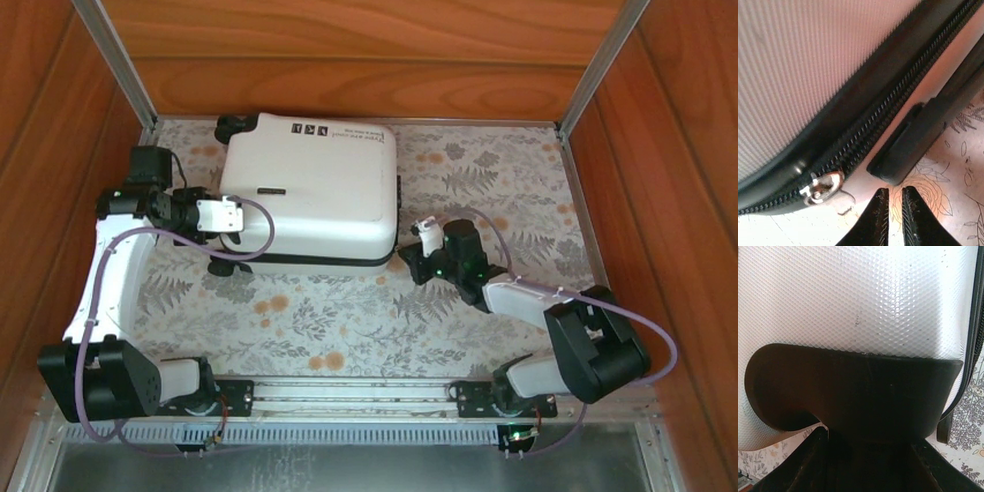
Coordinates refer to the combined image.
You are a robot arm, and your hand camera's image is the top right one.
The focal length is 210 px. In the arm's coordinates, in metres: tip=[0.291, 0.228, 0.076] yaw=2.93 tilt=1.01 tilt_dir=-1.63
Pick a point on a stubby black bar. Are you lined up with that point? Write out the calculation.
Stubby black bar: at (916, 136)
Where the gripper would land if lowered straight down: (917, 214)
Error right in the image ≈ 0.015 m
Error up in the image ≈ 0.023 m
Image right, in the arm's axes = (cos(yaw), sin(yaw)) = (cos(2.93), sin(2.93)) = (-0.978, 0.210)
Image up, in the arm's axes = (-sin(yaw), cos(yaw)) = (-0.210, -0.978)
Move = error right * image right + error up * image up = 0.015 * (-0.978, 0.210) + 0.023 * (-0.210, -0.978) = (-0.019, -0.019) m
Goal = tip + move = (0.291, 0.228) + (-0.019, -0.019) = (0.272, 0.209) m
Length of the move = sqrt((-0.019)^2 + (-0.019)^2) = 0.027 m
Lined up (within 0.02 m)? 0.027 >= 0.02, so no
